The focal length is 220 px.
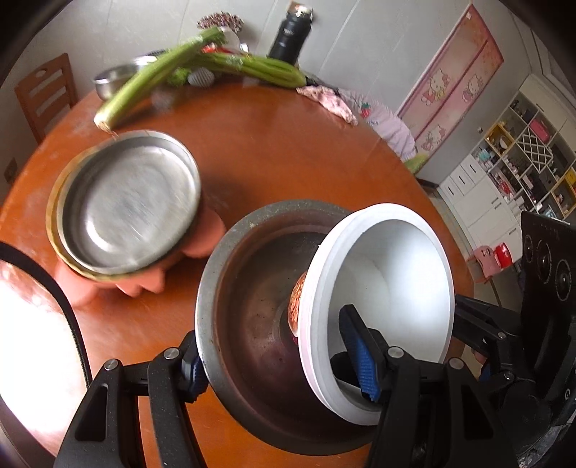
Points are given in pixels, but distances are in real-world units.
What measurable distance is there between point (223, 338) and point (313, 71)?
54.08 inches

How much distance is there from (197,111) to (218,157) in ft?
0.523

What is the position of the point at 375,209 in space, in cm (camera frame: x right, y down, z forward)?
(4.2, -1.9, 9.6)

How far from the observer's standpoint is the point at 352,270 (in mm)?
138

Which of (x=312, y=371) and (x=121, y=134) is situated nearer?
(x=312, y=371)

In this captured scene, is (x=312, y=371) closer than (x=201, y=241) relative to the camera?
Yes

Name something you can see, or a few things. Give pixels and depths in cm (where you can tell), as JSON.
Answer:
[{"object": "bigger steel bowl", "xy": [251, 324]}, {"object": "green stalks", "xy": [202, 64]}, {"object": "orange petal-shaped mat", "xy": [143, 284], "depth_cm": 13.3}, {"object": "tabletop", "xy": [288, 151], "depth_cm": 32.6}]

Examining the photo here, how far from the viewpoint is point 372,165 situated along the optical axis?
0.408m

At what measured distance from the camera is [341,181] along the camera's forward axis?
1.079 ft

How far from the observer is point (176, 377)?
0.064 metres

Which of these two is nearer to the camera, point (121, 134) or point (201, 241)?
point (201, 241)

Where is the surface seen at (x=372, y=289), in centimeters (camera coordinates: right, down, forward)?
(5.8, 2.5, 14.0)

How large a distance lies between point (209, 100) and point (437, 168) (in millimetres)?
2808

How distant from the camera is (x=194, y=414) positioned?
12.0 cm

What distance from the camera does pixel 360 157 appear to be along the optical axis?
16.14 inches

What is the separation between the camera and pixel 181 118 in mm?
298

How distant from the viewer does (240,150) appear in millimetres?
291

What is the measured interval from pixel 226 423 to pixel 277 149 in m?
0.351
